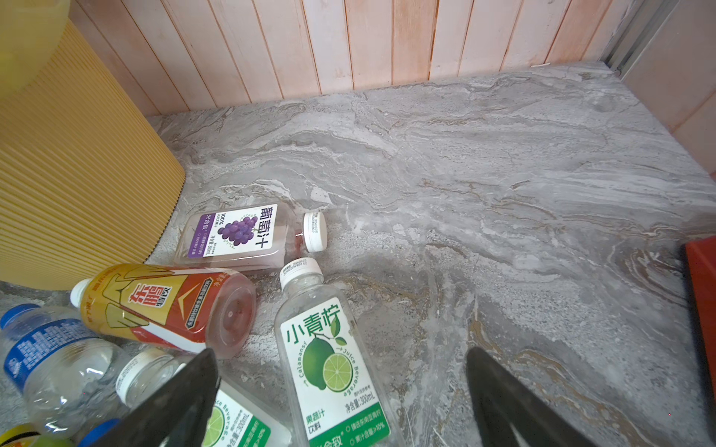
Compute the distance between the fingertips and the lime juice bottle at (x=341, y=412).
roughly 10.4 cm
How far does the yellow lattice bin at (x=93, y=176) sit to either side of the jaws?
left: 24.8 cm
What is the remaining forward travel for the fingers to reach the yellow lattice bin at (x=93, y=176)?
roughly 18.6 cm
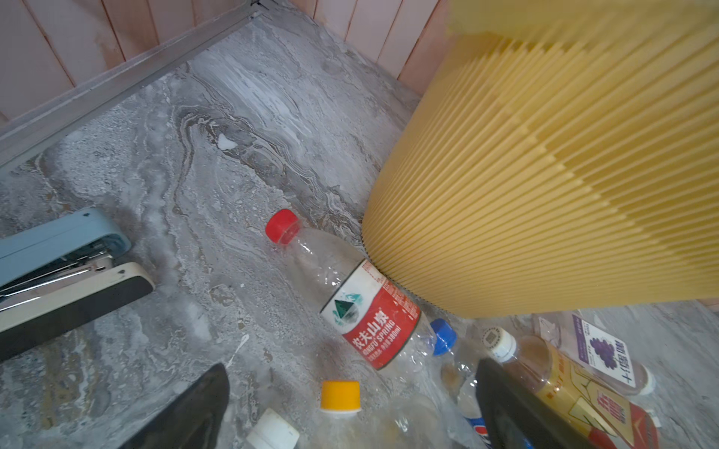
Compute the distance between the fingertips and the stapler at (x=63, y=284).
roughly 20.7 cm
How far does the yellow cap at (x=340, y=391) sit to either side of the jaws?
left: 0.7 cm
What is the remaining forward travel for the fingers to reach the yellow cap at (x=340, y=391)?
roughly 5.7 cm
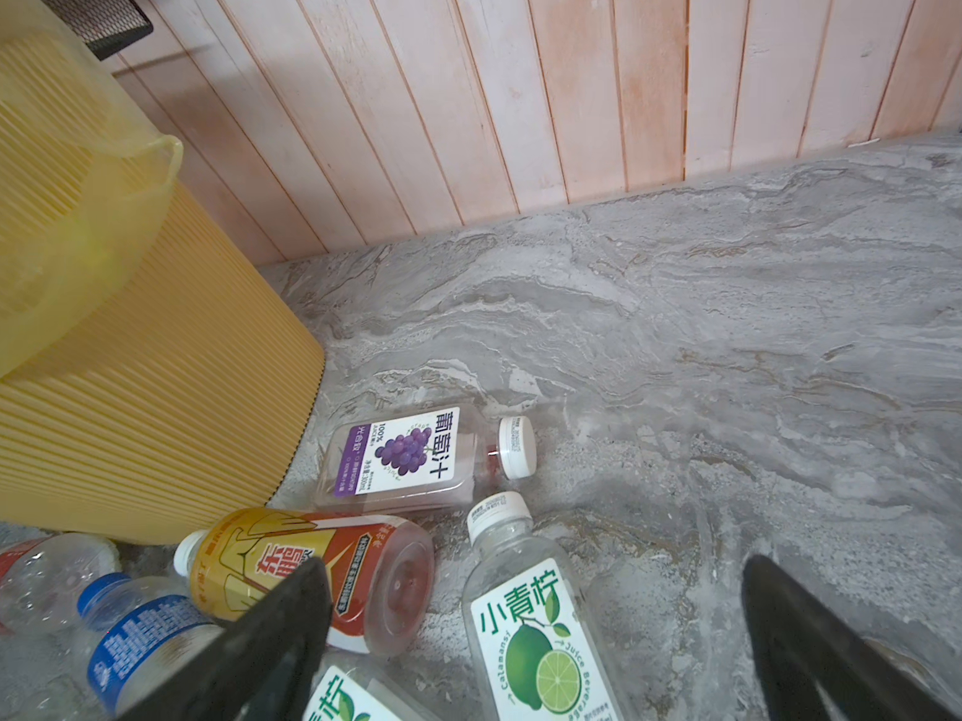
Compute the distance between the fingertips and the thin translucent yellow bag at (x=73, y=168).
roughly 30.9 cm
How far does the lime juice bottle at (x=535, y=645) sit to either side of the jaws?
right: 0.3 cm
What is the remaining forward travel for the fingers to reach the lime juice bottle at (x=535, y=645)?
roughly 6.2 cm
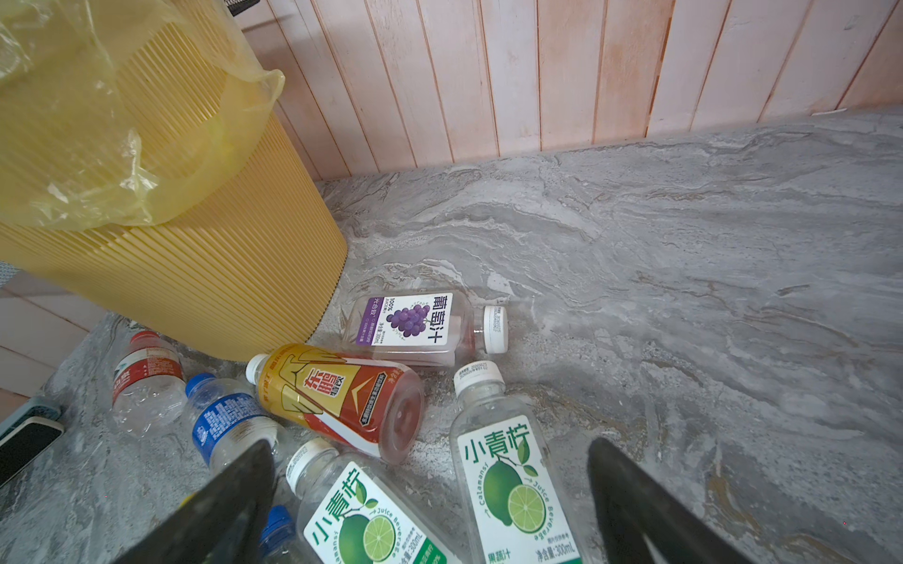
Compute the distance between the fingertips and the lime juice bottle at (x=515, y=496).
roughly 14.1 cm
